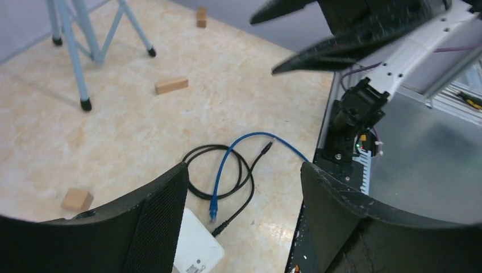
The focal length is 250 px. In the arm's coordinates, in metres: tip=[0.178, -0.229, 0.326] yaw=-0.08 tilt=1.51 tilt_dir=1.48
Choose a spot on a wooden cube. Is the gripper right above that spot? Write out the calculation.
Wooden cube: at (79, 198)
Going straight down, the gripper lands at: (214, 258)
Error right in the picture: about -0.218 m
Error up in the picture: about 0.075 m
Picture right, in the arm's axes = (cos(yaw), sin(yaw)) = (cos(-0.08), sin(-0.08)) = (0.997, -0.080)
Picture up, in the arm's axes = (-sin(yaw), cos(yaw)) = (0.080, 0.997)
Move = error right * picture right + error up * picture up = -0.218 * (0.997, -0.080) + 0.075 * (0.080, 0.997) = (-0.211, 0.092) m
New position = tip + move = (0.178, -0.229) + (-0.211, 0.092) = (-0.033, -0.137) m
Distance to move = sqrt((-0.211)^2 + 0.092^2) = 0.230 m
Lined up (within 0.02 m)? 0.230 >= 0.02, so no
